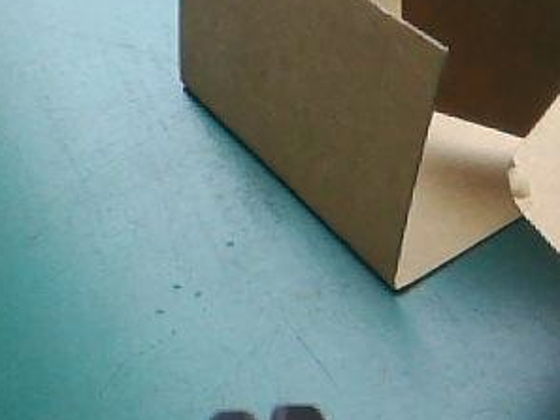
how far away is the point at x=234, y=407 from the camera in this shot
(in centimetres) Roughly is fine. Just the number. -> 34
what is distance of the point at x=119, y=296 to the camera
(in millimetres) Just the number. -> 384
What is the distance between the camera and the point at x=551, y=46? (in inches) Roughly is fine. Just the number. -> 14
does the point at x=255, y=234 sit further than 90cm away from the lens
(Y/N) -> N
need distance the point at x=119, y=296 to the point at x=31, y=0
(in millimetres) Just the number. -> 256
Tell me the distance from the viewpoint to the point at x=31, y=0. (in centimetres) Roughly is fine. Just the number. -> 56
